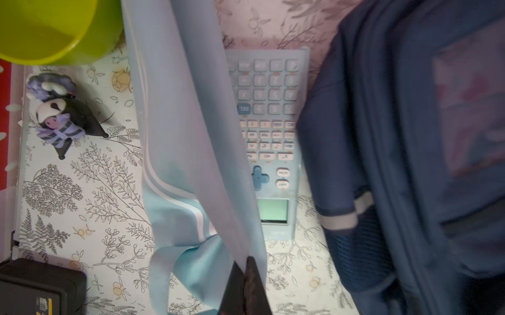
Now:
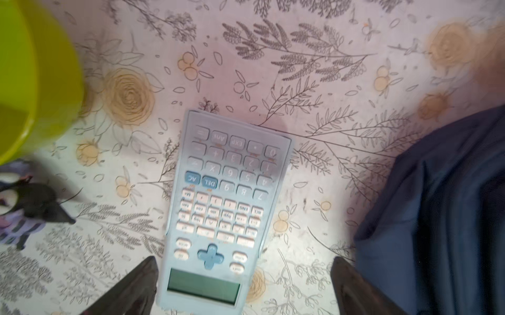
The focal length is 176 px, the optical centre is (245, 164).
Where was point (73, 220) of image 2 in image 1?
[107, 135]
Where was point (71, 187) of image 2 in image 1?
[105, 110]
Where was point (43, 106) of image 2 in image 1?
[97, 13]
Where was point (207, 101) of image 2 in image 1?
[225, 36]
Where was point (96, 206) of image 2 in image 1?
[124, 130]
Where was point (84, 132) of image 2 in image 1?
[120, 61]
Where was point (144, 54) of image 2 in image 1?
out of view
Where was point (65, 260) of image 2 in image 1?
[94, 179]
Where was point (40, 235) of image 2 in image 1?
[76, 153]
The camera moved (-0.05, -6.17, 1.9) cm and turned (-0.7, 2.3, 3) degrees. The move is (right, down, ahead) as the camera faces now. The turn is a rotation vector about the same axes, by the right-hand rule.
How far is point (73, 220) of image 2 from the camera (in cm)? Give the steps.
Same point in image 1: (107, 135)
Lens distortion: small
Without the rotation = (107, 135) rotated by (0.7, -2.3, -3) degrees = (93, 139)
Disparity in y = 139 - 220 = -81 px
Pixels from centre = 139 - 164 = -25 px
Depth = (focal length × move down - pixels from centre × move ahead) / disparity = (176 × (-6.17) - (-25) × 1.9) / (-81) = (-1085.92 - (-47.5)) / (-81) = -1038.42 / (-81) = 12.8 cm
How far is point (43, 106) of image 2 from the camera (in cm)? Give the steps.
Same point in image 1: (97, 13)
Lens distortion: small, but non-square pixels can throw off triangulation
Estimated depth ≈ 9.4 cm
